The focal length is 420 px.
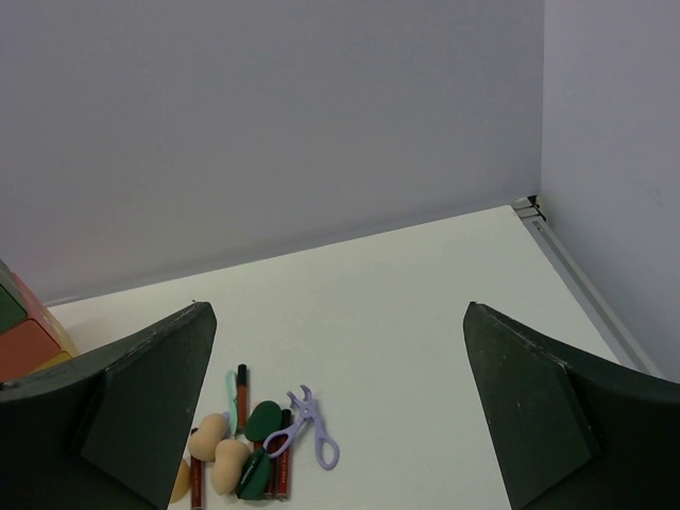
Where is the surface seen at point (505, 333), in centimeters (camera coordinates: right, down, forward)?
(4.5, 2.1, 11.1)

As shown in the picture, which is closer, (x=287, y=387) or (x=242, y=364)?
(x=287, y=387)

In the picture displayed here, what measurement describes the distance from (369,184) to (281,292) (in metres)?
0.246

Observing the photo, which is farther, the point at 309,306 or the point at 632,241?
the point at 309,306

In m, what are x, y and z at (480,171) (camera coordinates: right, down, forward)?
(0.255, -0.144, 0.736)

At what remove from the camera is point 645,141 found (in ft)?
1.434

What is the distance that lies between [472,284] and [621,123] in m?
0.269

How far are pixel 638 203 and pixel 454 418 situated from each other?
12.60 inches

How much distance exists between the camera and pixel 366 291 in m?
0.656

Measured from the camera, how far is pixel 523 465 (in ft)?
0.329

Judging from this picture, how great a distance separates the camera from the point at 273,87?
0.639m

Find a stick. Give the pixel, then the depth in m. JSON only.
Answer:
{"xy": [242, 391], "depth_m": 0.551}

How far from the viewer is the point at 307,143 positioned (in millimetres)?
697

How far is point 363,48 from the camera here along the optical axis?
60.8 centimetres

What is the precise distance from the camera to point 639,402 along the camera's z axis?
0.200 ft

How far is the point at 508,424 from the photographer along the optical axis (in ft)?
0.359

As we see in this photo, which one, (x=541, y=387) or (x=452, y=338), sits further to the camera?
(x=452, y=338)

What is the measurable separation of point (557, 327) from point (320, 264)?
0.387 meters
